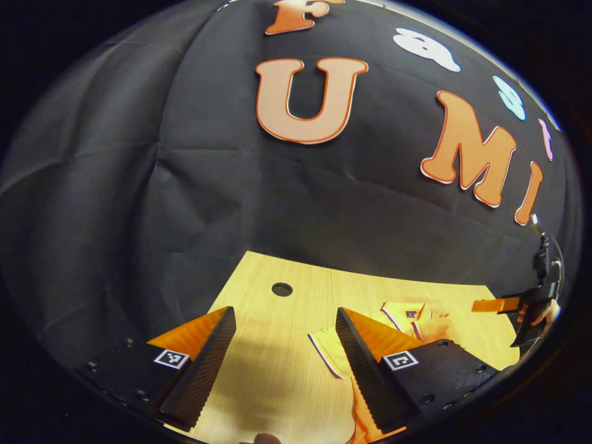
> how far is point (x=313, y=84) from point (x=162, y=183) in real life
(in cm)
It's about 55.1 centimetres.
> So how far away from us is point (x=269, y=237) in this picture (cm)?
Point (x=269, y=237) sits about 64.2 centimetres away.
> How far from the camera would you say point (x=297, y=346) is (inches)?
I'd estimate 13.0 inches.
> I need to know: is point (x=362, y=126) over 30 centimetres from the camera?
Yep
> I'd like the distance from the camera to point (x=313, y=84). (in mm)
Maybe 409 millimetres.
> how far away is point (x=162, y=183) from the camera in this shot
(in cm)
Roughly 49.8 centimetres.
